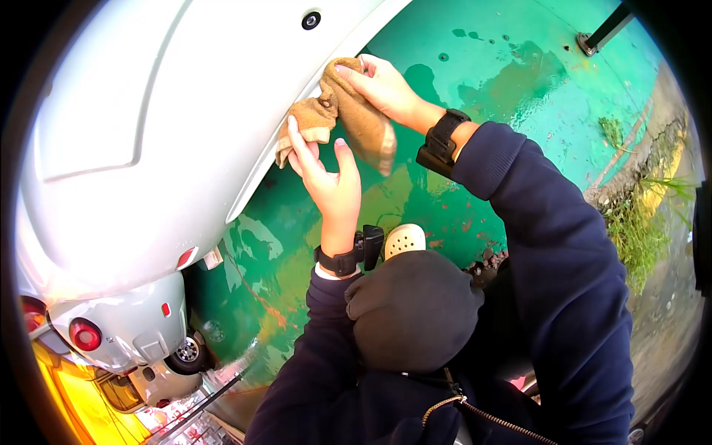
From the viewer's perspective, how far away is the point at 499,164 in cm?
16.7

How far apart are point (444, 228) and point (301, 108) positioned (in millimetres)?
448

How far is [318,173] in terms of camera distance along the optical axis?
0.245 m

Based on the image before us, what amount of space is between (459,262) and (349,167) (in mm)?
428

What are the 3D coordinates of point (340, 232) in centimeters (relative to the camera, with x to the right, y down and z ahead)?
(-2.9, -0.8, 28.9)

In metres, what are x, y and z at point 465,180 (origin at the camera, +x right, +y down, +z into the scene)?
(0.102, -0.058, 0.208)

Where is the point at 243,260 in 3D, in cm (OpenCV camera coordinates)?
(-53.3, 9.9, 91.3)

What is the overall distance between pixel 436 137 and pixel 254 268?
89.6 cm

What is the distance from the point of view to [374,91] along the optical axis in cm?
22.3

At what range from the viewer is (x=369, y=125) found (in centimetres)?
24.9

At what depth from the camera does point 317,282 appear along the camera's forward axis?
32.5 cm

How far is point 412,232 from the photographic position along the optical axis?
1.744 feet

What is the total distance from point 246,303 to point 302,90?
1.120 meters

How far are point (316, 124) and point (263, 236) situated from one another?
69.1 centimetres

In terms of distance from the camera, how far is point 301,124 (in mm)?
222

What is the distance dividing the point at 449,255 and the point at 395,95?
0.439 meters

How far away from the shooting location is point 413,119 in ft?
0.756

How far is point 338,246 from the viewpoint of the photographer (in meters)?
0.300
